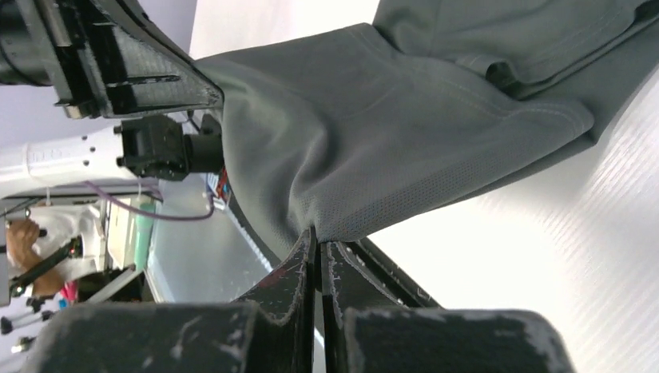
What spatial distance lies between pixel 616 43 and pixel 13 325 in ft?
13.580

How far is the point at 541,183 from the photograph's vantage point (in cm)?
23.0

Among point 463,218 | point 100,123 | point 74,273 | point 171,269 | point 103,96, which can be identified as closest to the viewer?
point 103,96

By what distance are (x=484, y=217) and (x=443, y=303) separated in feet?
0.275

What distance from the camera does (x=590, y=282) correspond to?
0.695 ft

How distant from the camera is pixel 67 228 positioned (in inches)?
51.20

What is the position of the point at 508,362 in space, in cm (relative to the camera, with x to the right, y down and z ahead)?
(1.6, 1.6, 3.1)

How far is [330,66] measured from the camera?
270 mm

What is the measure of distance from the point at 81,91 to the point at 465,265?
0.306 metres

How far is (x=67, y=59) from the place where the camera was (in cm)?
22.3

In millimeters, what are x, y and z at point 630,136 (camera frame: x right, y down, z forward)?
(172, -28, 195)

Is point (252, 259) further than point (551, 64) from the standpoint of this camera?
Yes

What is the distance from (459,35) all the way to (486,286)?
0.628 feet

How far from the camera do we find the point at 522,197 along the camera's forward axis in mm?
240

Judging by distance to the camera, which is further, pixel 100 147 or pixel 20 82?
pixel 100 147

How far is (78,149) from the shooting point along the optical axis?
447mm

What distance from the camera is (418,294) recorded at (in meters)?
0.310
